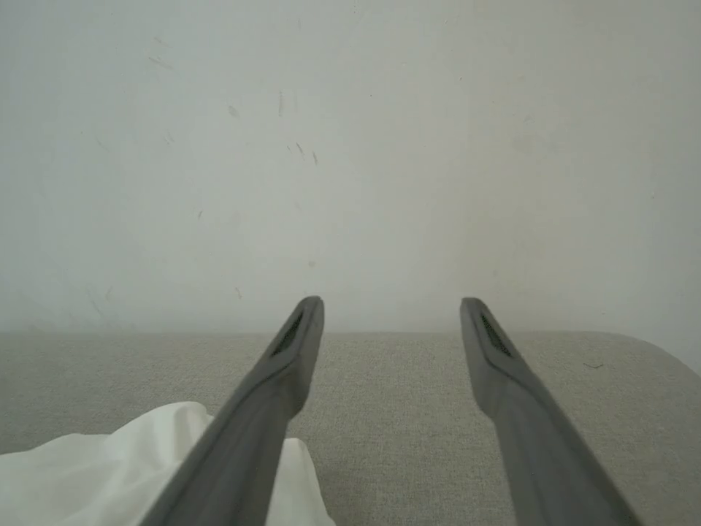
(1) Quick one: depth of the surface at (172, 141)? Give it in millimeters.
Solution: 501 mm.
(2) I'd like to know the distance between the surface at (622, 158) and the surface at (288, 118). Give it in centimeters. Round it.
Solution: 42 cm.
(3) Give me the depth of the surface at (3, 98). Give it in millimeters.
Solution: 519 mm.
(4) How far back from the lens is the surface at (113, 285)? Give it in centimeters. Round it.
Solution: 62 cm.
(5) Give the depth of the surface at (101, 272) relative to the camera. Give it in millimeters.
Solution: 612 mm.
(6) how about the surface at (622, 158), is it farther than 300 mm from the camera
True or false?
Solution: True.
